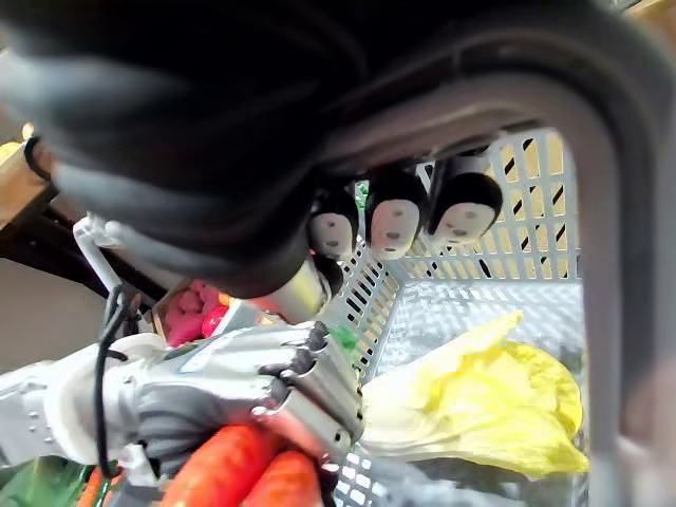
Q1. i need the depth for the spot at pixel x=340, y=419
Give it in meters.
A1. 0.178 m

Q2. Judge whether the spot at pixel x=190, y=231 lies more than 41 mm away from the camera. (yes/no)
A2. yes

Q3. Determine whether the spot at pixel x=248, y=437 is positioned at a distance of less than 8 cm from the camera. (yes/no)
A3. no

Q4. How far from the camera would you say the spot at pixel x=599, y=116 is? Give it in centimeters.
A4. 4.8 cm

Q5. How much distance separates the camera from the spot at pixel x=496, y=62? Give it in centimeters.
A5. 4.9 cm

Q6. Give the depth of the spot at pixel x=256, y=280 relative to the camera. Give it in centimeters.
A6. 8.1 cm

